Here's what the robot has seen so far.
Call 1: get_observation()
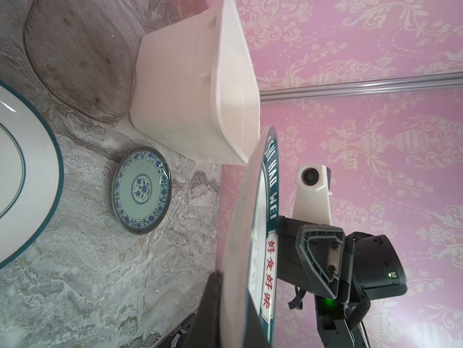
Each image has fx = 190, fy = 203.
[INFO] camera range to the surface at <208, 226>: 26 inches
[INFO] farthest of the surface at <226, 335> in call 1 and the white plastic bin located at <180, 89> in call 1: The white plastic bin located at <180, 89> in call 1
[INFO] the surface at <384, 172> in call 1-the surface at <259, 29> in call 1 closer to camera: The surface at <259, 29> in call 1
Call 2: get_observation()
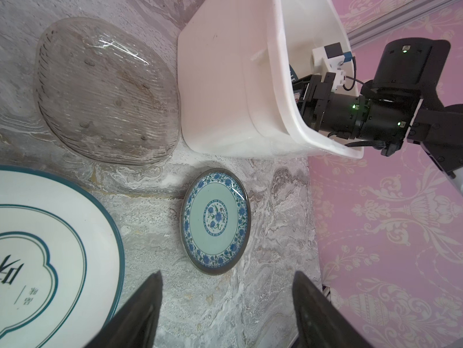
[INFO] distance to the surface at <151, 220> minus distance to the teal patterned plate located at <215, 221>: -3 inches
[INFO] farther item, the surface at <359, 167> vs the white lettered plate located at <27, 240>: The surface at <359, 167>
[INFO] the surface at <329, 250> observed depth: 26 inches
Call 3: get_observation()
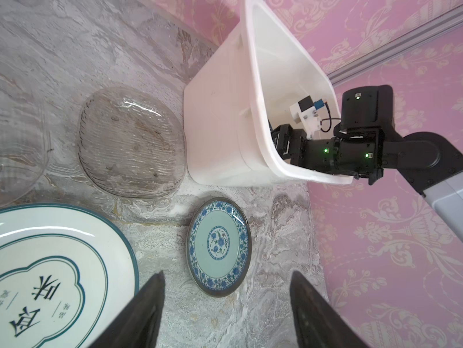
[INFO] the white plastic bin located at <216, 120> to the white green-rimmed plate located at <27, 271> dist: 10 inches
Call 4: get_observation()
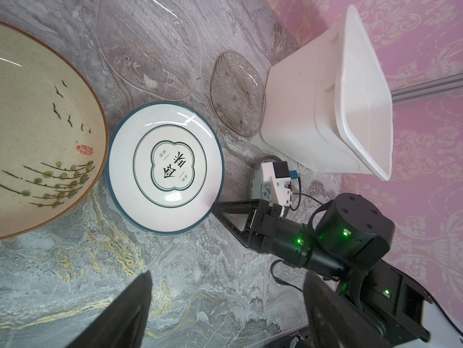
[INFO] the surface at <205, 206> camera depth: 13 inches
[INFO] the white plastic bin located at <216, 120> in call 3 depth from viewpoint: 11 inches
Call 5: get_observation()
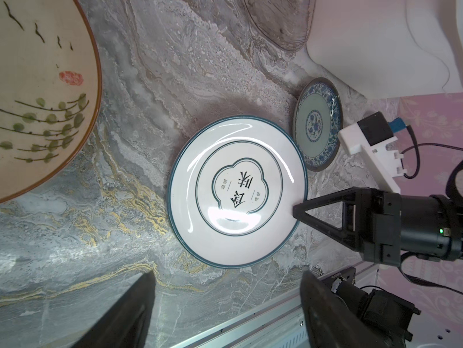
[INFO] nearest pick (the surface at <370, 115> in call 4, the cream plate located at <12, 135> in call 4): The cream plate located at <12, 135> in call 4
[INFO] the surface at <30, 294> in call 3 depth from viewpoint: 7 inches
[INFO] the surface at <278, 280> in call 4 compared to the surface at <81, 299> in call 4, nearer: The surface at <81, 299> in call 4
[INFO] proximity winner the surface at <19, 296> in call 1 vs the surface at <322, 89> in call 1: The surface at <19, 296> in call 1
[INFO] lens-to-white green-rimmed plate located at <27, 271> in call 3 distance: 7 inches
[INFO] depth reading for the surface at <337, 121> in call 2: 12 inches
